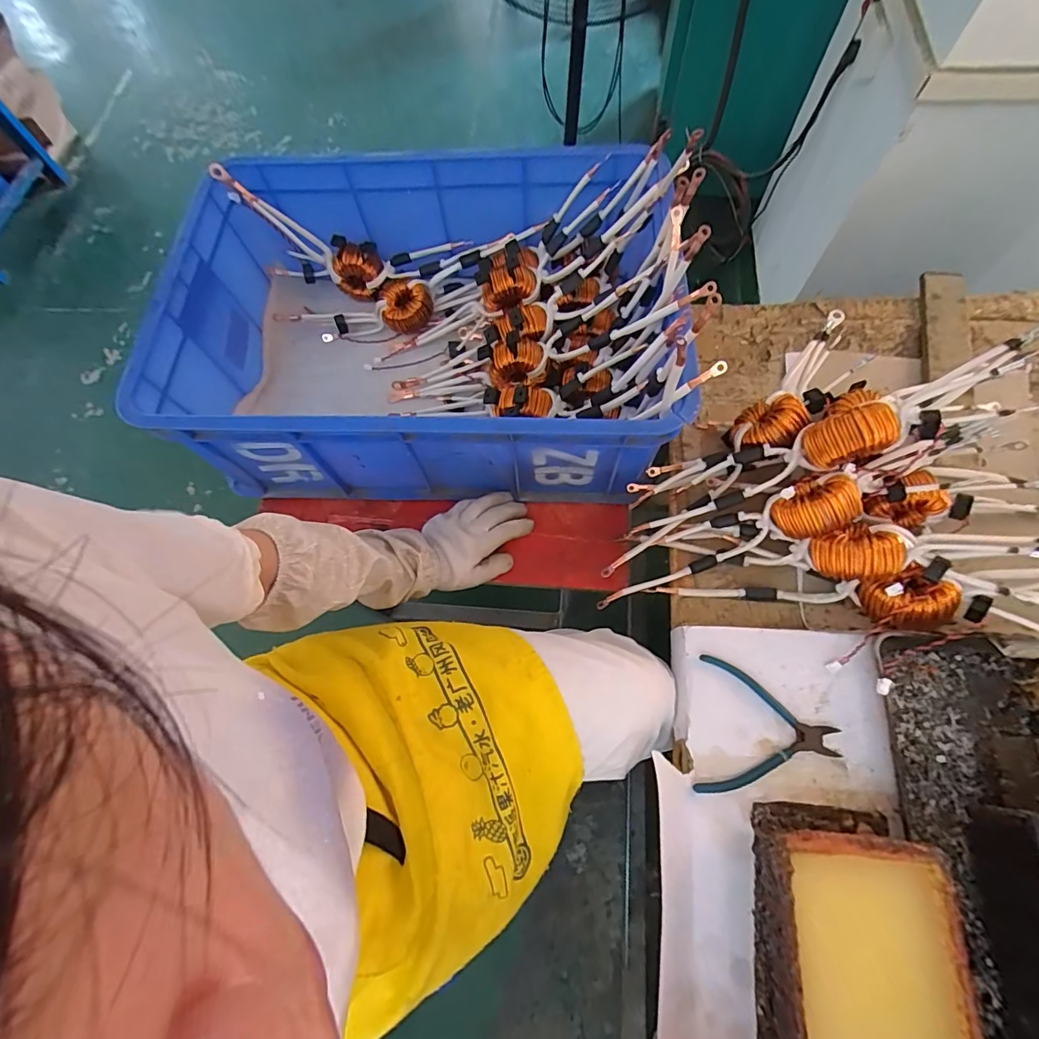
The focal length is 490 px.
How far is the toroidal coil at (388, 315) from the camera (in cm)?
75.7
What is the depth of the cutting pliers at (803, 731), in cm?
47.9
